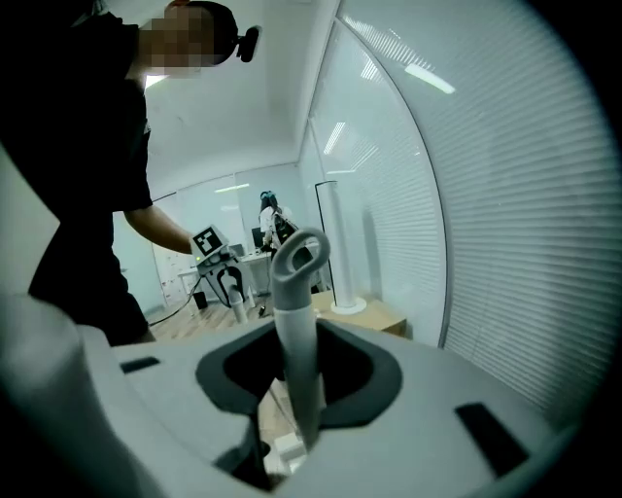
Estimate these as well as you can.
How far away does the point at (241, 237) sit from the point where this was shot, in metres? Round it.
2.42 metres.
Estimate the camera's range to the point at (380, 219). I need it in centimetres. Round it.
80 centimetres.
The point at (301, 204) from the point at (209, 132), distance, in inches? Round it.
93 inches.
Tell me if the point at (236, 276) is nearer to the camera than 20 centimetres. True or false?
False.
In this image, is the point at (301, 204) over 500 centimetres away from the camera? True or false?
False.
